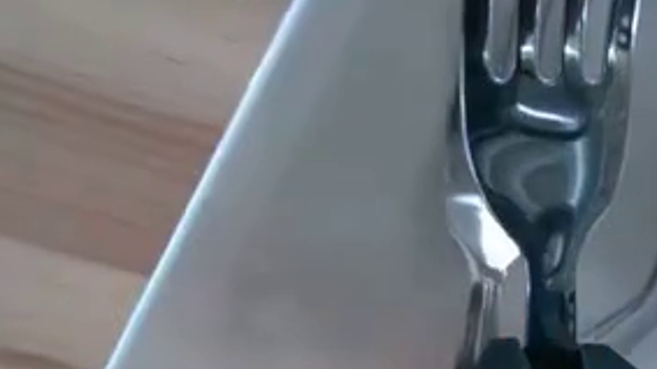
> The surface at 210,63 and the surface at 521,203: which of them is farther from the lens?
The surface at 210,63
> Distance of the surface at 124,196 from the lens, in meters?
Approximately 0.163 metres
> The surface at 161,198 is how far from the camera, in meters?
Approximately 0.163 metres
